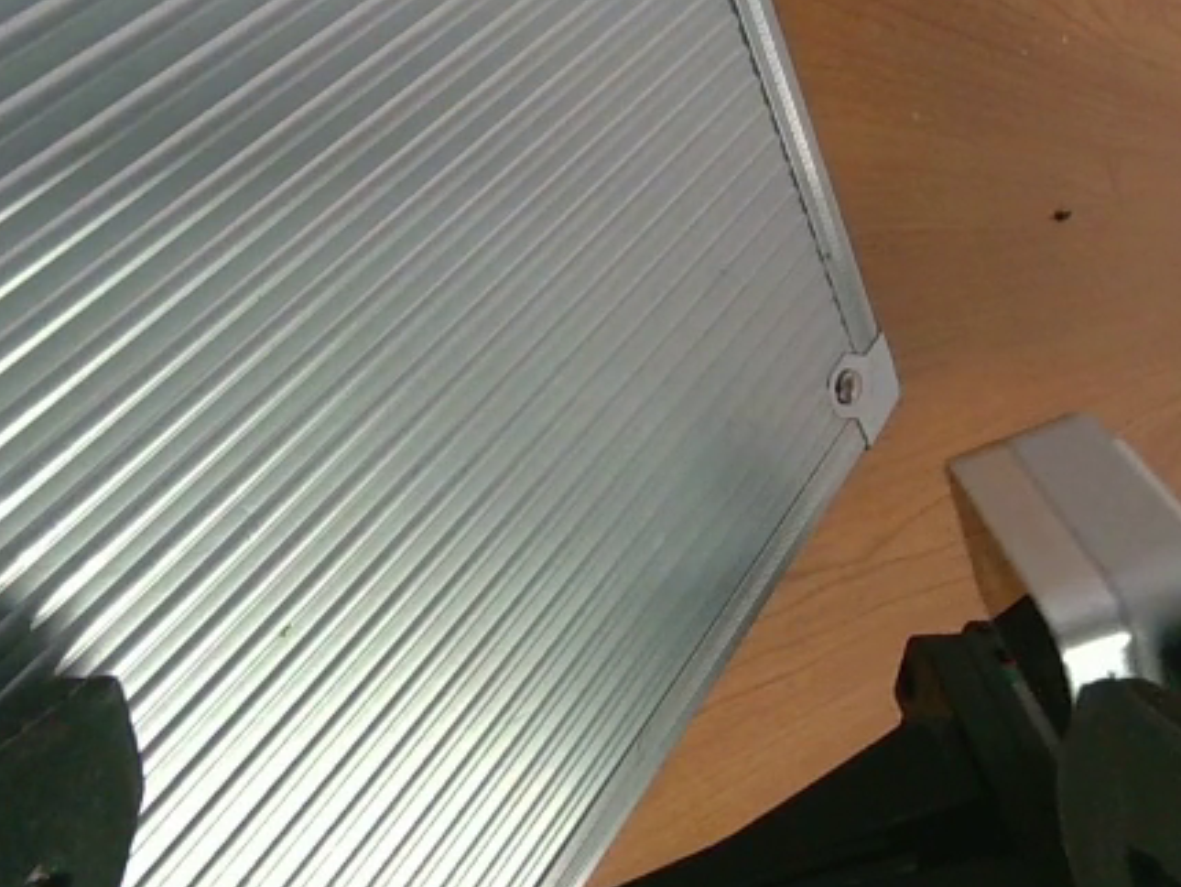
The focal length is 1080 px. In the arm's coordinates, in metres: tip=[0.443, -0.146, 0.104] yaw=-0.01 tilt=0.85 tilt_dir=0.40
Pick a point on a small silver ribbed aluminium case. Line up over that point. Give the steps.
Small silver ribbed aluminium case: at (289, 284)
Going straight down, the gripper lands at: (230, 575)
Gap right in the image: about 0.012 m
Gap up in the image: about 0.037 m
Image right, in the arm's axes = (cos(yaw), sin(yaw)) = (cos(-0.01), sin(-0.01)) = (1.000, -0.010)
Image up, in the arm's axes = (-sin(yaw), cos(yaw)) = (0.010, 1.000)
Move = gap right * image right + gap up * image up = 0.012 * (1.000, -0.010) + 0.037 * (0.010, 1.000) = (0.012, 0.037) m
Goal = tip + move = (0.443, -0.146) + (0.012, 0.037) = (0.455, -0.109) m
Distance to move = sqrt(0.012^2 + 0.037^2) = 0.039 m
Lined up before the move (within 0.02 m)? 0.039 >= 0.02, so no
